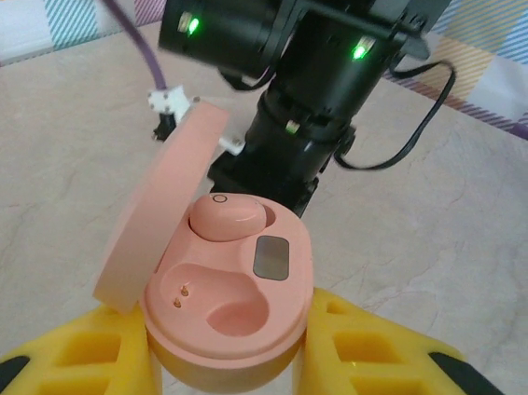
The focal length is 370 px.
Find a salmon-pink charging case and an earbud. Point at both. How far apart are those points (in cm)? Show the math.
Salmon-pink charging case: pixel (215, 268), depth ≈ 8.6 cm
Earbud: pixel (226, 217), depth ≈ 9.7 cm
Gap across the image ≈ 1.1 cm
Depth gap = 9.7 − 8.6 = 1.1 cm
Distance = √(gap across the image² + depth gap²) = √(1.1² + 1.1²) = 1.6 cm
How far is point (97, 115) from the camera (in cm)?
46.8
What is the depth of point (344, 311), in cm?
7.7
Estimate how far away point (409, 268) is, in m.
0.352
